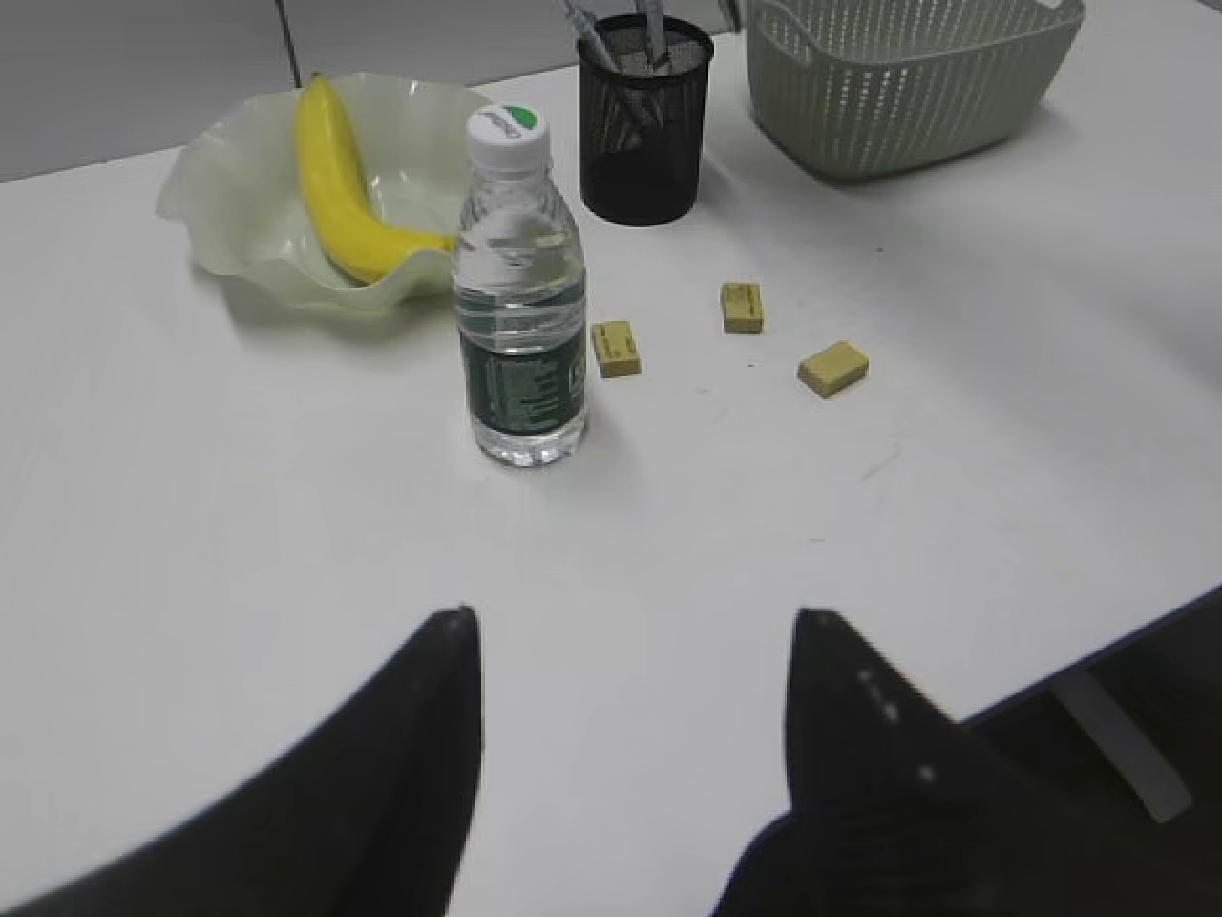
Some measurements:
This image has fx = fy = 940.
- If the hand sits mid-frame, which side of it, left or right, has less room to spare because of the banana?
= left
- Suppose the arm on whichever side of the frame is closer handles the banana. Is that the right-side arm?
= no
